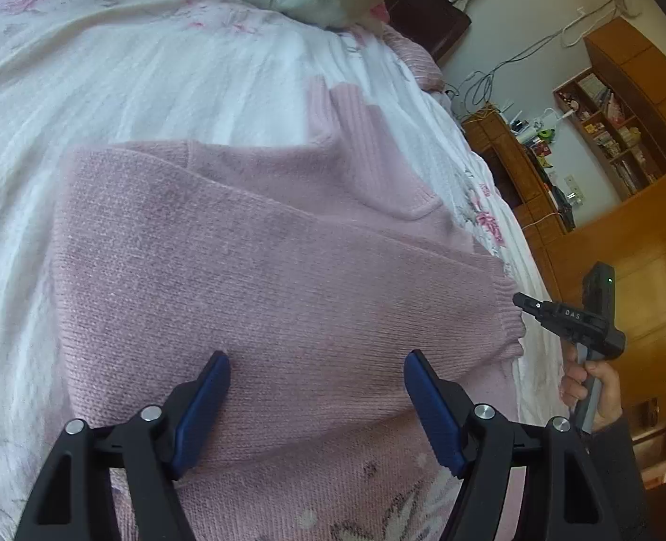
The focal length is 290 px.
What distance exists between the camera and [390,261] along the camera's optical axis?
21.9 centimetres

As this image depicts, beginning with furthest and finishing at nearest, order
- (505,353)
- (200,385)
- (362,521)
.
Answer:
(505,353) → (362,521) → (200,385)

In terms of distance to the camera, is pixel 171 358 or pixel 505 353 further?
pixel 505 353

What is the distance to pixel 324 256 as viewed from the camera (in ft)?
0.584

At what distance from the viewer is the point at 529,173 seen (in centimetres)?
157.5

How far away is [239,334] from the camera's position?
0.128m

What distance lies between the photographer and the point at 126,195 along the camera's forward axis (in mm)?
107

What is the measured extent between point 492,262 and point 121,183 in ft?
1.356

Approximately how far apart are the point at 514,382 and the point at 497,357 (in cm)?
7.0

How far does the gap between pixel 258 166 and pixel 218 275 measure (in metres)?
0.081

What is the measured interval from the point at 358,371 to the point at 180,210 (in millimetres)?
132

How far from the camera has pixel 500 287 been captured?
346 millimetres

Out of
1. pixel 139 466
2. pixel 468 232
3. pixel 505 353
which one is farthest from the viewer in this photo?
pixel 468 232

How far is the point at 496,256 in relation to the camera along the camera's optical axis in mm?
377

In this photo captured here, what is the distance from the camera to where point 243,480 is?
10.7 centimetres

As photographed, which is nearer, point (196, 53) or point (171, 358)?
point (171, 358)

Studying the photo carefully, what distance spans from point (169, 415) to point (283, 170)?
0.159 meters

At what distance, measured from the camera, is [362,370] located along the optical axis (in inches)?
6.57

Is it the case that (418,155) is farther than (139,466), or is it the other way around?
(418,155)

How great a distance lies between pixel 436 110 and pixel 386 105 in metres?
0.436

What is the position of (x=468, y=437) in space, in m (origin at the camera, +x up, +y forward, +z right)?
(-0.047, 0.067, 0.040)

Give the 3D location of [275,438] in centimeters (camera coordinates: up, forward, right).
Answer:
(-7.9, 11.9, -2.6)

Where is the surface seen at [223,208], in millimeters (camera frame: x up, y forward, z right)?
(32, 139, -56)
